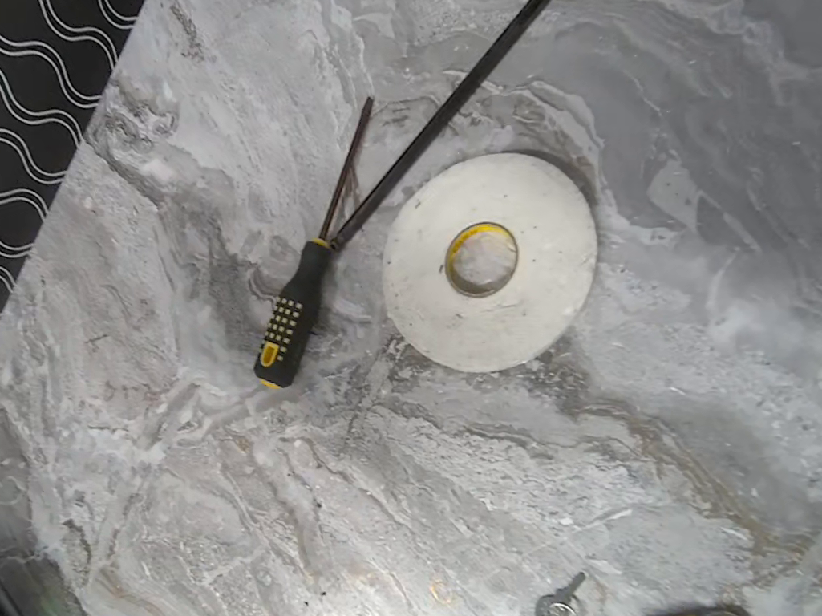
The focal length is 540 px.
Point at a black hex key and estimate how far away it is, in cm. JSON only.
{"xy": [459, 98], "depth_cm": 32.9}
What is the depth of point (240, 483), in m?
0.37
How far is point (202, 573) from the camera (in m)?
0.38
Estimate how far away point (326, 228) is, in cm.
35.5
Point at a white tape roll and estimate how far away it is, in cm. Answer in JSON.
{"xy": [489, 258], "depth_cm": 31.4}
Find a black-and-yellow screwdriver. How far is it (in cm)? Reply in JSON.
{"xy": [289, 319], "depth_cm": 34.2}
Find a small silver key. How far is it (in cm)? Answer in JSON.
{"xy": [561, 609], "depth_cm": 27.5}
